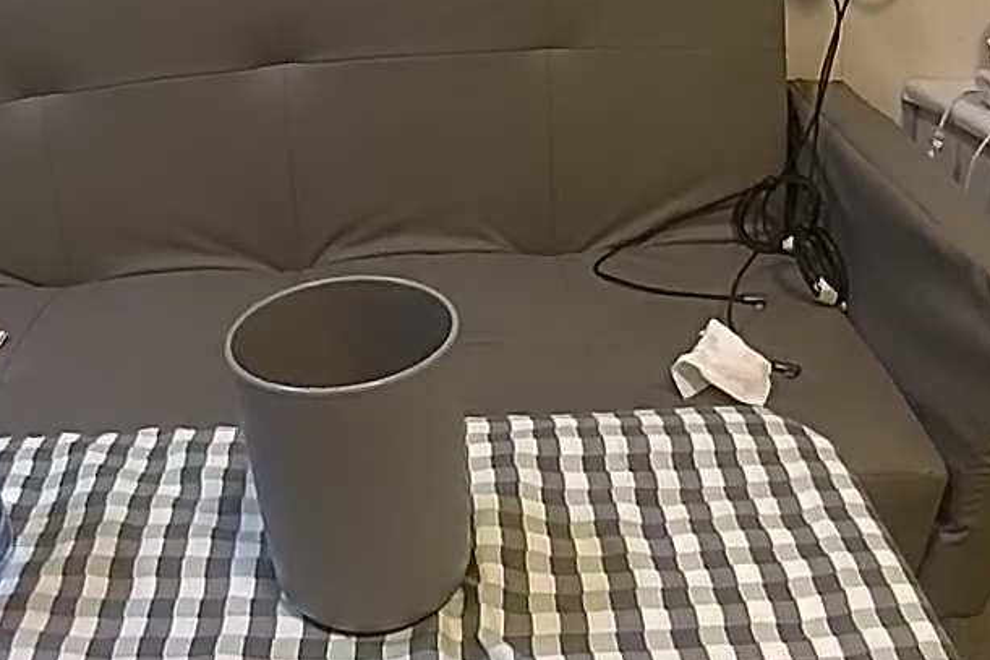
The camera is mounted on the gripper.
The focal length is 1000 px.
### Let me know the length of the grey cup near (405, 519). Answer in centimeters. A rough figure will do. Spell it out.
Twelve centimetres.

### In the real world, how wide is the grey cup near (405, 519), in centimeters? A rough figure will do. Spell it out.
Seven centimetres.

